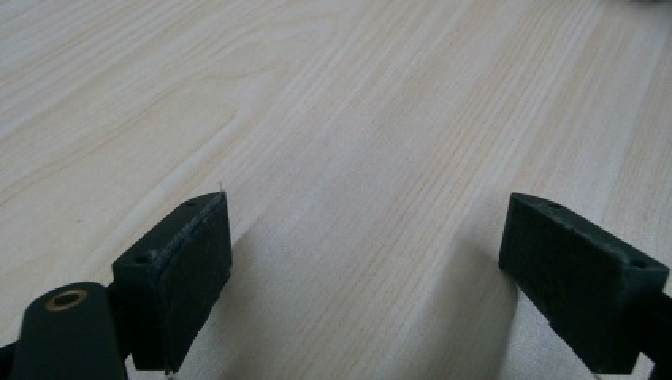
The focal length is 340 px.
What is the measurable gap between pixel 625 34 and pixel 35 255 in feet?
0.786

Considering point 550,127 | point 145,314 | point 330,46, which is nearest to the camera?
point 145,314

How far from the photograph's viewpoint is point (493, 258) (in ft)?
0.335

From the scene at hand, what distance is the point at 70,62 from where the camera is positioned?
14.1 centimetres

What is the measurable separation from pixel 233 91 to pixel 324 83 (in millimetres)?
35

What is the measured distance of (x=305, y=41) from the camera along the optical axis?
0.147m

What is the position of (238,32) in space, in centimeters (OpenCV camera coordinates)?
(-4.2, -6.9, 15.0)

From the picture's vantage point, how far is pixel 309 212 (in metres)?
0.109

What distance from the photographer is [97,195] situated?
0.367ft

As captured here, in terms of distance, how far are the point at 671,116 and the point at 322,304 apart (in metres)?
0.146

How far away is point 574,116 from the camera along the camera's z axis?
0.127 metres

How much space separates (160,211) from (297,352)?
61mm

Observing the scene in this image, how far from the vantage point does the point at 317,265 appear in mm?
101

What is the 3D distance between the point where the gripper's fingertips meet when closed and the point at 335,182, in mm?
14

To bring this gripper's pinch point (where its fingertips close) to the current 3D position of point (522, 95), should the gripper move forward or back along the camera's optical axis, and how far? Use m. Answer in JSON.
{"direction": "forward", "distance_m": 0.020}

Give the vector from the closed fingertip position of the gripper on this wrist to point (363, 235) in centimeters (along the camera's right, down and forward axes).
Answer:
(-0.2, 0.7, -0.7)

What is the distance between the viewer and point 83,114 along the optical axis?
5.05 inches

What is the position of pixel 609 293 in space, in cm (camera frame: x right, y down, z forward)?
(4.9, 1.9, 6.1)

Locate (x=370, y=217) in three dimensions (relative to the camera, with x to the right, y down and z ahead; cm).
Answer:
(1.1, 0.9, 10.8)

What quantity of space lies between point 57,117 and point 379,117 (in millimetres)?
120

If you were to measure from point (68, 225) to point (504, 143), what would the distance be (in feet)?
0.484

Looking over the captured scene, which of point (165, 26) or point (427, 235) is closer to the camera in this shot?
point (427, 235)

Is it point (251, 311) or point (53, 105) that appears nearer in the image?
point (251, 311)

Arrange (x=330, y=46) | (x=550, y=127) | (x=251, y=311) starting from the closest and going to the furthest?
(x=251, y=311), (x=550, y=127), (x=330, y=46)

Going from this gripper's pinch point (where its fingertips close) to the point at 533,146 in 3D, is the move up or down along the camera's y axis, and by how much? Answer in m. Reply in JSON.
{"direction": "up", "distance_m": 0.022}

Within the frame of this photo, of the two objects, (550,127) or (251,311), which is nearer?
(251,311)

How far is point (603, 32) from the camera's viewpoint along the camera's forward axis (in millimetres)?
150
